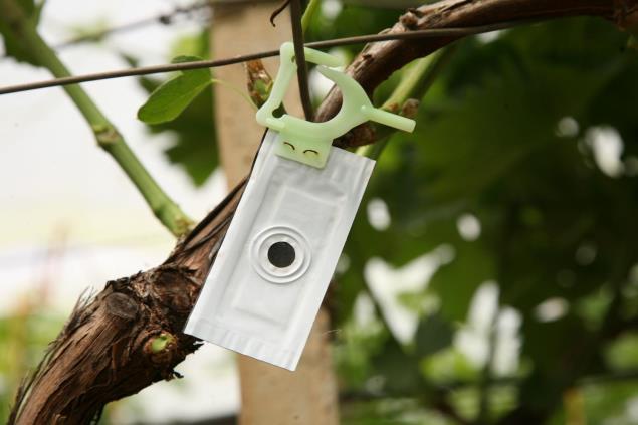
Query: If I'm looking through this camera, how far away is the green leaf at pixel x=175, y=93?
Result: 67.4 cm
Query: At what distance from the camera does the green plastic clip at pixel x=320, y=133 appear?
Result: 63.6 cm
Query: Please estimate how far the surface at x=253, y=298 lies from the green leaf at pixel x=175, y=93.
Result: 11.2 cm
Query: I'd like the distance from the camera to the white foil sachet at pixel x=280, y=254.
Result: 64.1 cm
